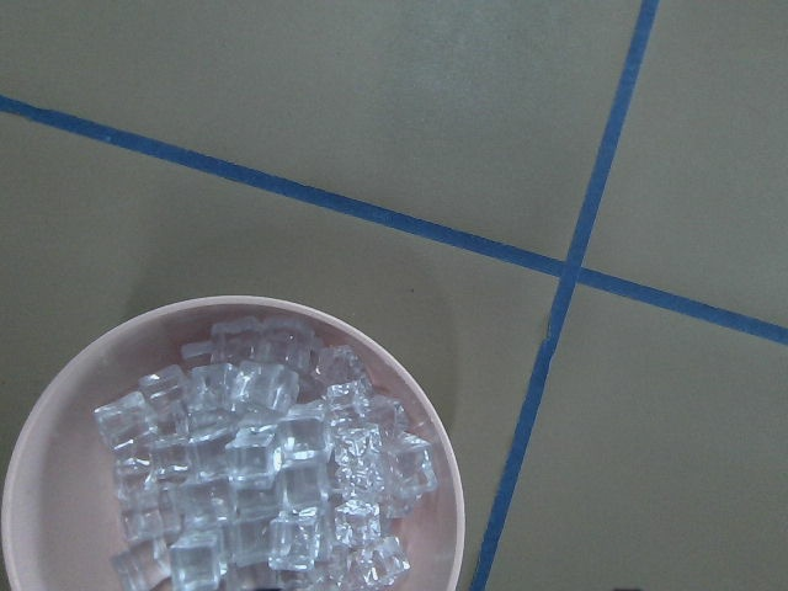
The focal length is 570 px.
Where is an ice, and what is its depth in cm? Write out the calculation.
Position in the image: (195, 553)
Endpoints: (171, 561), (218, 561)
Apparent span = 218 - 171 = 47 px
True span ~ 2.2 cm
Depth = focal length * true span / apparent span = 570 * 2.2 / 47 = 26.7 cm
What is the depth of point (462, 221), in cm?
34.9
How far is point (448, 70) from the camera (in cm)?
34.7
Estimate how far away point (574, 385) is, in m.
0.353
